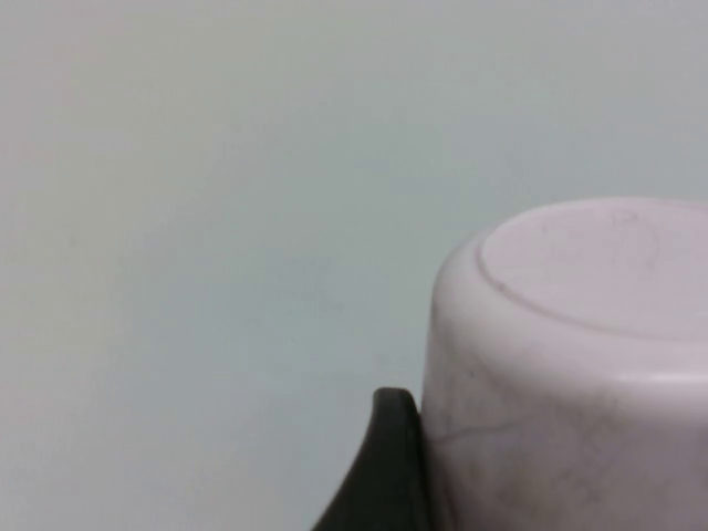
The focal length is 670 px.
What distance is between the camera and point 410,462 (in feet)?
0.287

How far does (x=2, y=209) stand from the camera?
0.485 meters

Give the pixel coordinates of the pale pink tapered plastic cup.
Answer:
(564, 365)

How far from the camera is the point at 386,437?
3.73 inches

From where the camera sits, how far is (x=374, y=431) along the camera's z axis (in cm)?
9.7

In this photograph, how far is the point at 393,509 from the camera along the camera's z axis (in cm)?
7.8
